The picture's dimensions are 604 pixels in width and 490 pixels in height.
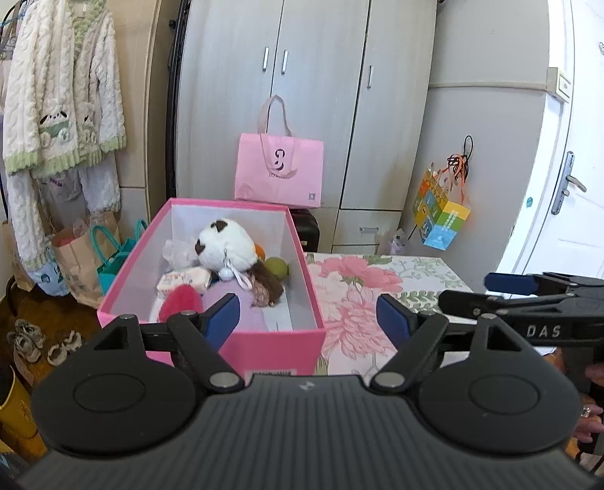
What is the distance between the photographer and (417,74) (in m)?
1.038

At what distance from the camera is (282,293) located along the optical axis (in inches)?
15.25

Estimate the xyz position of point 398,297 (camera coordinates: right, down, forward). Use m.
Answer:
(0.164, 0.112, 0.465)

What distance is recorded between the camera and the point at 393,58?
0.984 m

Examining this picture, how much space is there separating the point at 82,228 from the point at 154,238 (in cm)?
86.6

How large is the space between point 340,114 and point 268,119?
289 millimetres

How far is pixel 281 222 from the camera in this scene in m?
0.476

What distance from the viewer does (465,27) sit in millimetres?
796

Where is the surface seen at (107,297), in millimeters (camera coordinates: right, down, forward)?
(-176, 57, 201)

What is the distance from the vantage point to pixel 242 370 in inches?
9.03

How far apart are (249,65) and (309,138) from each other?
1.234 feet

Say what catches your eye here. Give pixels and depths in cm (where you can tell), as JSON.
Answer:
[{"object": "table", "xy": [377, 279], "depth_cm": 51.0}, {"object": "tote bag", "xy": [279, 172], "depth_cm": 98.8}, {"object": "cardigan", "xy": [56, 98]}, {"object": "box", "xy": [241, 348], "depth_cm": 21.5}, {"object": "wardrobe", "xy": [321, 94], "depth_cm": 100.4}]

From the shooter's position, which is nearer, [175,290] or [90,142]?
[175,290]

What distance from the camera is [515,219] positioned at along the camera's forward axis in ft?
2.211

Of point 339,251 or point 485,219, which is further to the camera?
point 339,251

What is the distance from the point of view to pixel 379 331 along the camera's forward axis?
38.3 centimetres

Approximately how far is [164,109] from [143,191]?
0.397 metres

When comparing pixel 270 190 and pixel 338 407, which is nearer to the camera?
pixel 338 407
